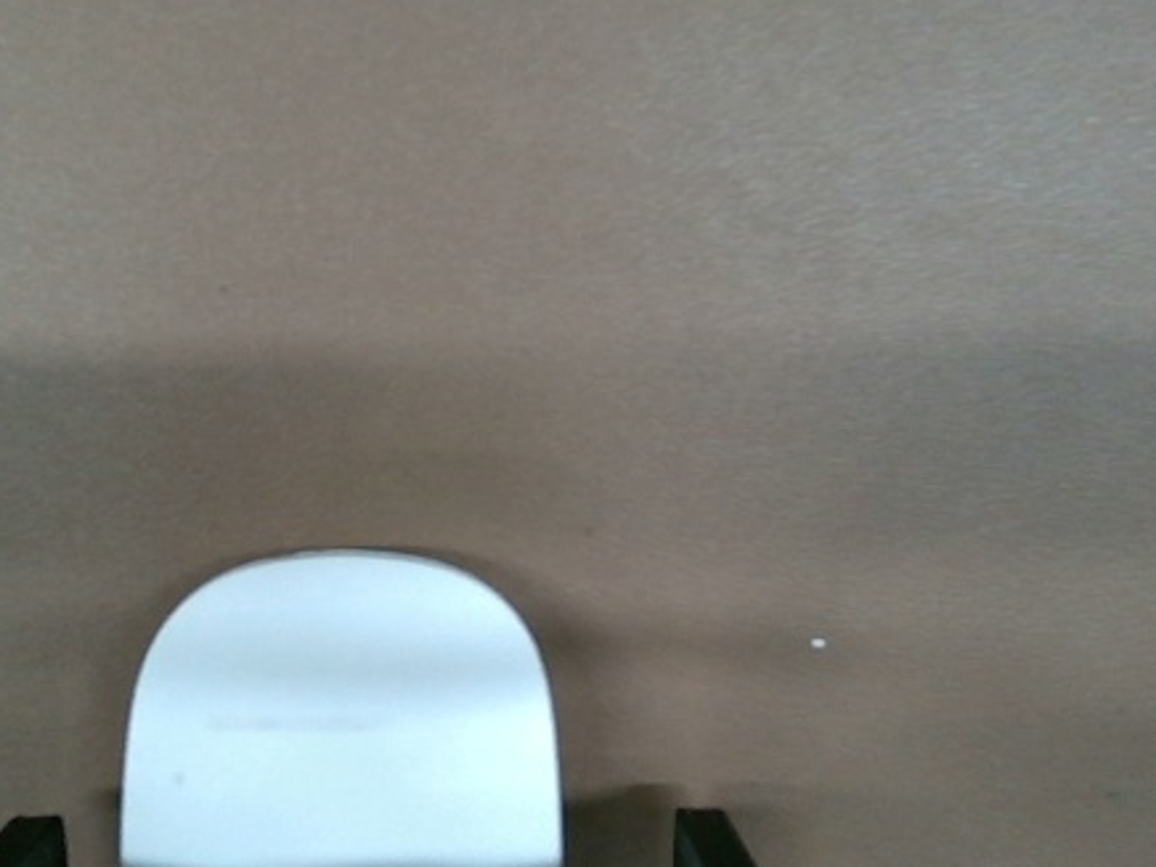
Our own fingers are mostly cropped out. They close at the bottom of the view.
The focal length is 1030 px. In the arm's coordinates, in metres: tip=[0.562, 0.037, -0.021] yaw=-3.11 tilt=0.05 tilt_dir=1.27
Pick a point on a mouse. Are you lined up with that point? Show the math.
Mouse: pixel (346, 831)
Spot straight below the gripper: (375, 832)
Error right in the picture ≈ -0.001 m
Error up in the picture ≈ 0.016 m
Picture right, in the arm's axes = (cos(yaw), sin(yaw)) = (cos(-3.11), sin(-3.11)) = (-1.000, -0.032)
Picture up, in the arm's axes = (-sin(yaw), cos(yaw)) = (0.032, -1.000)
Move = error right * picture right + error up * picture up = -0.001 * (-1.000, -0.032) + 0.016 * (0.032, -1.000) = (0.002, -0.016) m
New position = tip + move = (0.562, 0.037) + (0.002, -0.016) = (0.564, 0.021) m
Length of the move = sqrt(0.002^2 + (-0.016)^2) = 0.016 m
Lined up (within 0.02 m)? 0.016 < 0.02, so yes
